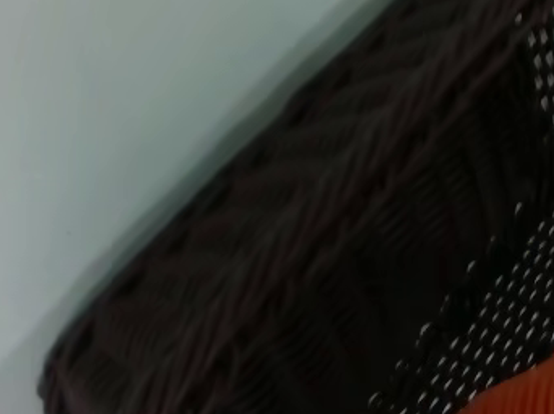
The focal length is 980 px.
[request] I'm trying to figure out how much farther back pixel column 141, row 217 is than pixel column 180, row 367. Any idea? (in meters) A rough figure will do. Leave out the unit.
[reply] 0.10
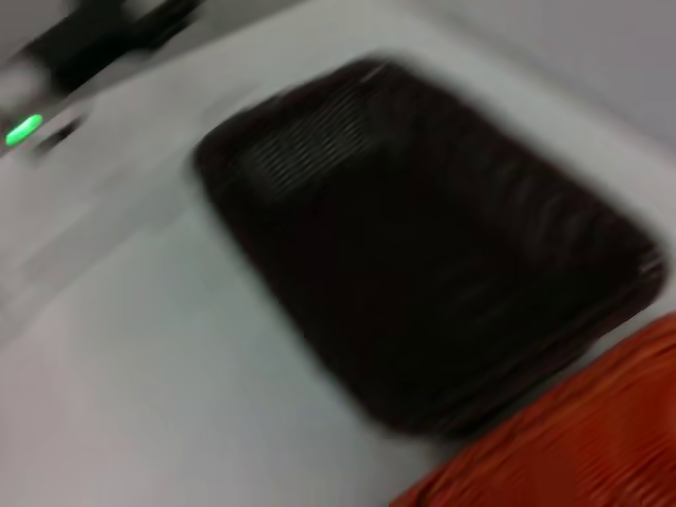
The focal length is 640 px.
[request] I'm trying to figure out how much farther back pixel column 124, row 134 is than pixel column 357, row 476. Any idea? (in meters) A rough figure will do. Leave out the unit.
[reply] 0.26
